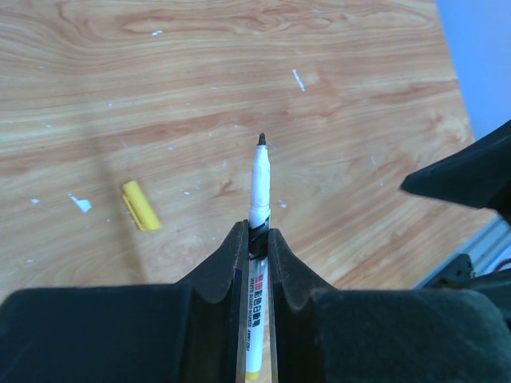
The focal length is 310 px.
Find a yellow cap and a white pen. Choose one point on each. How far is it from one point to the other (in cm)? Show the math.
Yellow cap: at (144, 215), depth ≈ 23.9 cm
White pen: at (259, 211), depth ≈ 13.8 cm
Difference in the image plane ≈ 8.9 cm
Depth difference = 23.9 - 13.8 = 10.1 cm
Total distance = sqrt(difference in the image plane^2 + depth difference^2) = sqrt(8.9^2 + 10.1^2) = 13.5 cm
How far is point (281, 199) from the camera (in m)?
0.318
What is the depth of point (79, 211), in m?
0.223
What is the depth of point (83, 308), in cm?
3.3
